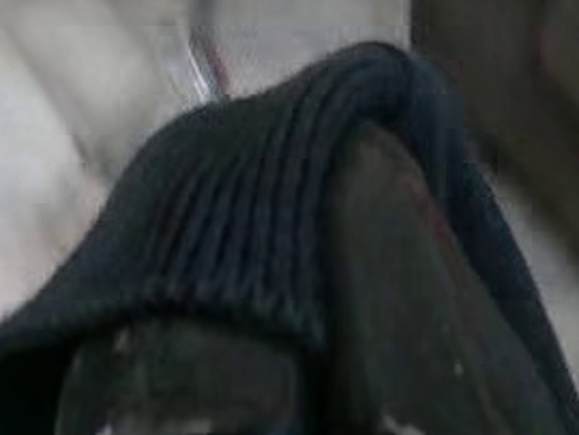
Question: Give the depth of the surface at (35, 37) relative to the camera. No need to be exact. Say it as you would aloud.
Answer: one thousand twenty-nine millimetres

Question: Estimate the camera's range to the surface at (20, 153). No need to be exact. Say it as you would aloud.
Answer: nine hundred twenty-seven millimetres

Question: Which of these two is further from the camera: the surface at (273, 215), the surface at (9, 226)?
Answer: the surface at (9, 226)

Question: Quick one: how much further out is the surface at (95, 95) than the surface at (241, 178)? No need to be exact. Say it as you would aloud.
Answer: nine hundred six millimetres

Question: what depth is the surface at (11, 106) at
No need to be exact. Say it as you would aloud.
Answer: nine hundred sixty-five millimetres

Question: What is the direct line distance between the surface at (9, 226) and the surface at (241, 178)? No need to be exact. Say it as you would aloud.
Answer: eight hundred fifty-two millimetres

